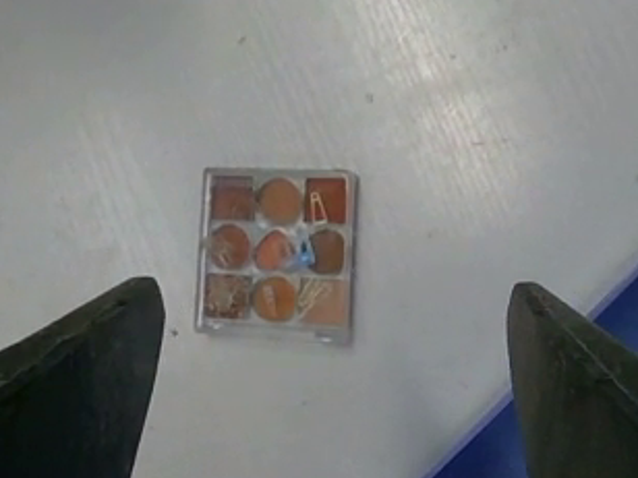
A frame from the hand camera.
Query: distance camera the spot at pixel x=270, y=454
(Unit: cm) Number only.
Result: 34.5
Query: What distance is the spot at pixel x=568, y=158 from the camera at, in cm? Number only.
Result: 31.7
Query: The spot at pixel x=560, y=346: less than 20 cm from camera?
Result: yep
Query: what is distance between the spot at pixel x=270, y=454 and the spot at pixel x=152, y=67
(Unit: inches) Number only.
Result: 7.0
